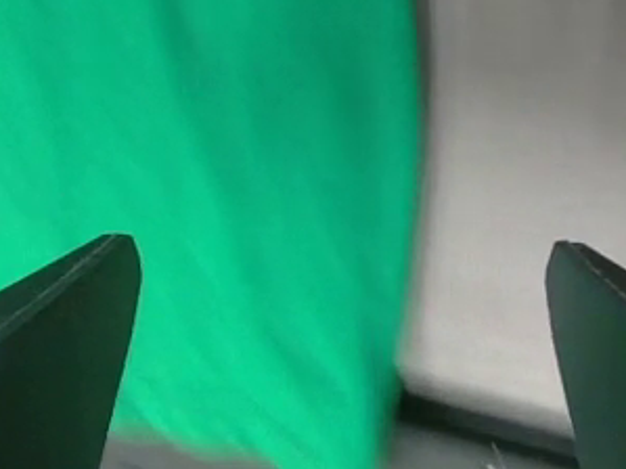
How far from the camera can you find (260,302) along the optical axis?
0.23m

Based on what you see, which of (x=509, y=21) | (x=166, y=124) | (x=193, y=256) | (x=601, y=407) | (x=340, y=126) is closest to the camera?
(x=601, y=407)

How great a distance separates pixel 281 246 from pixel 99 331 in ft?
0.27

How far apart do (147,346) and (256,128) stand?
0.09 metres

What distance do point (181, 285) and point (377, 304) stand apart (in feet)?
0.19

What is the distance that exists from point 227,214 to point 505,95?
0.08m

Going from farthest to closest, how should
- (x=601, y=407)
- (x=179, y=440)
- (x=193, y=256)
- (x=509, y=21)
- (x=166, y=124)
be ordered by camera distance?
(x=179, y=440) > (x=193, y=256) > (x=166, y=124) > (x=509, y=21) > (x=601, y=407)

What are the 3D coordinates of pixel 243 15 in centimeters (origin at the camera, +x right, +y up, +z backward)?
(-1.5, 4.9, -18.1)

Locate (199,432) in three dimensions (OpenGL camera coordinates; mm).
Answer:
(-35, -62, -268)

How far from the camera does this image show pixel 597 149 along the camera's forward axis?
16.8cm

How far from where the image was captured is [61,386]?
0.12 meters

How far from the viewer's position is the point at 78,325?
4.96 inches

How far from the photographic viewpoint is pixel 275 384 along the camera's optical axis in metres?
0.24

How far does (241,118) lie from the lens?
7.72 inches

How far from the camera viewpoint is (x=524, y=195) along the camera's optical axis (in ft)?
0.59

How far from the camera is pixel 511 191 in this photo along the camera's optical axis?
182 millimetres

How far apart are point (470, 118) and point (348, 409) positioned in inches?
3.64

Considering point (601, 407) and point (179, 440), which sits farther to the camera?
point (179, 440)

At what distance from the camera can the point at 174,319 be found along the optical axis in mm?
243

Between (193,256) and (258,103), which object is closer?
(258,103)

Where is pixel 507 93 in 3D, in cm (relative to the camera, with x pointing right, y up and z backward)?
(4.1, 3.0, -17.0)

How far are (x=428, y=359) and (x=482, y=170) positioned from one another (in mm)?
61
